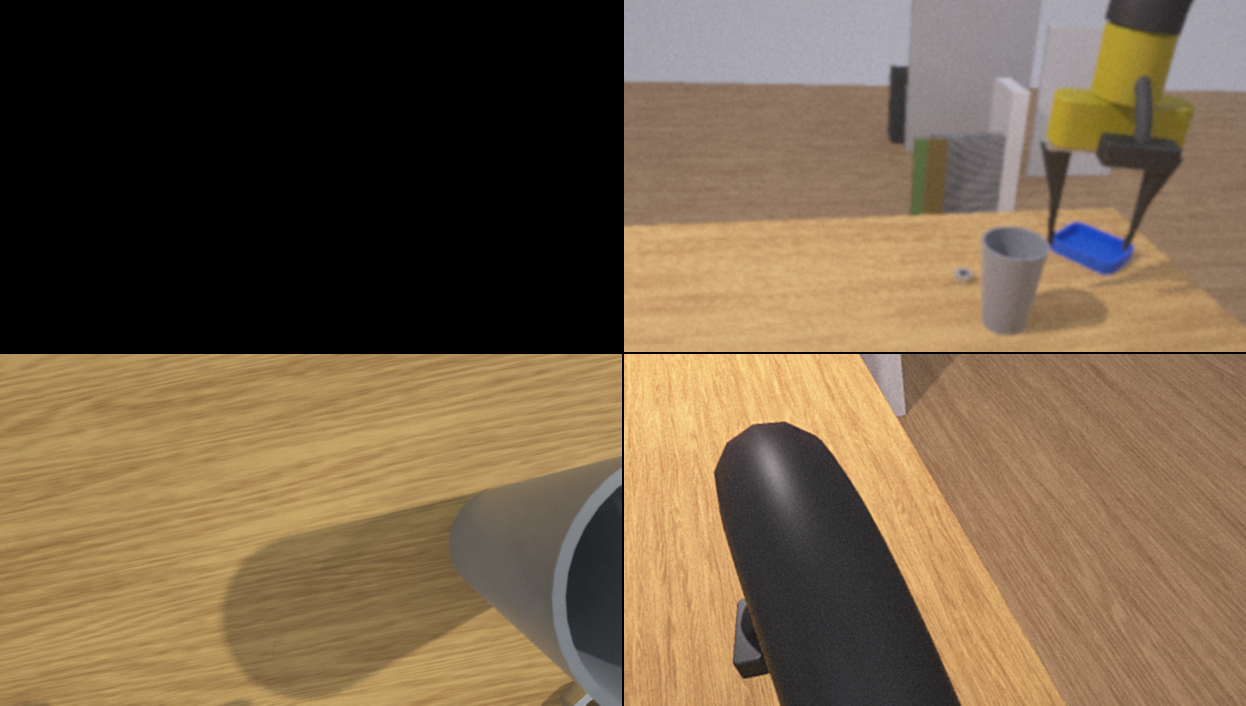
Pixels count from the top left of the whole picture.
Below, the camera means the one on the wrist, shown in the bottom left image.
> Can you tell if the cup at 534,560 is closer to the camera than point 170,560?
Yes.
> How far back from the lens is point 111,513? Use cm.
18.9 centimetres.
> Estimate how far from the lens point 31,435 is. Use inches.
7.3 inches.
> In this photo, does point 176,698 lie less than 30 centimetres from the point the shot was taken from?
Yes.
